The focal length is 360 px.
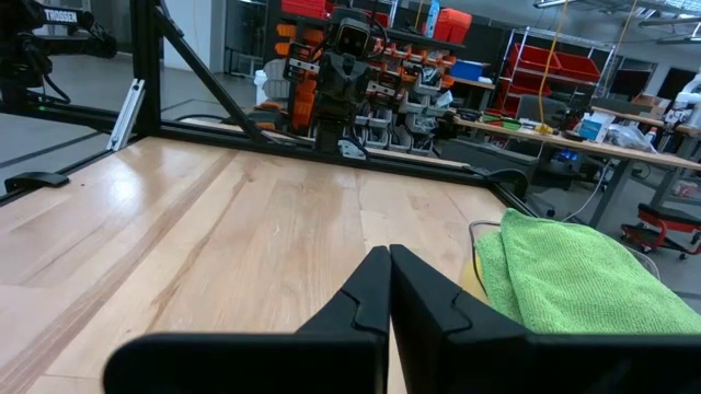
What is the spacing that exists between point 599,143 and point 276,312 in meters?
2.801

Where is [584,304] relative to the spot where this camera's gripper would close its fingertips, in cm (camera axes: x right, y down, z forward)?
(13.4, 4.7, 10.9)

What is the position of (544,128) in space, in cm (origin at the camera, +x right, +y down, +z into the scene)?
(135.1, -49.9, 246.8)

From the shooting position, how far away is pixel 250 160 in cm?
68.1

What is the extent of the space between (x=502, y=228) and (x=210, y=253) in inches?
11.68

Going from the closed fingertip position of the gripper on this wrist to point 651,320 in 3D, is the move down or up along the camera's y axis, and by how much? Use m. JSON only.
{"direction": "down", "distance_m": 0.052}

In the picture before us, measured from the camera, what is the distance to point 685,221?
2665 mm

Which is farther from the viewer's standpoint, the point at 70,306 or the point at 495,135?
the point at 495,135

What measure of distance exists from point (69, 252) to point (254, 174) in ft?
1.016

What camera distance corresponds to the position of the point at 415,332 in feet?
0.245

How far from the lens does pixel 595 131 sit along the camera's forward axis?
8.253ft

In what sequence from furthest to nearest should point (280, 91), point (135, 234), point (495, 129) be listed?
point (280, 91) → point (495, 129) → point (135, 234)

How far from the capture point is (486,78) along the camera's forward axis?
4226 mm

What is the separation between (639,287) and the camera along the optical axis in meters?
0.231

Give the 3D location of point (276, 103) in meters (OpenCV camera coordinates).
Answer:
(-0.552, -0.709, 2.606)

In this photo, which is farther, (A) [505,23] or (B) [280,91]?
(A) [505,23]

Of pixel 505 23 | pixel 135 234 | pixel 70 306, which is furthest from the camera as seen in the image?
pixel 505 23

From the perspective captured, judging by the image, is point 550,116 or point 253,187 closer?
point 253,187

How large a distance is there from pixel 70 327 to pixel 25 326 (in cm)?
2.9

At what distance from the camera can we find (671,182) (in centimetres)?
276.7

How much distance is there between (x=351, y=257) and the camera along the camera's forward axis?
43.1 cm

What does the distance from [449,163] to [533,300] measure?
26.27 inches

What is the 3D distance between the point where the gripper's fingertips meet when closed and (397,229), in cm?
41.6

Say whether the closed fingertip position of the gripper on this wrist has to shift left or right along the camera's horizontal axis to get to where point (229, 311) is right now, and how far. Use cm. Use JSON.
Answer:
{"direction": "left", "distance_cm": 11.9}

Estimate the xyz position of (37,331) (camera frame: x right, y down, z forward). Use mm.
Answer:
(-234, 98, 263)

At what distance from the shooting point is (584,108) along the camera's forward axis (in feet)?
9.299

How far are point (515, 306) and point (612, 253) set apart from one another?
4.18 inches
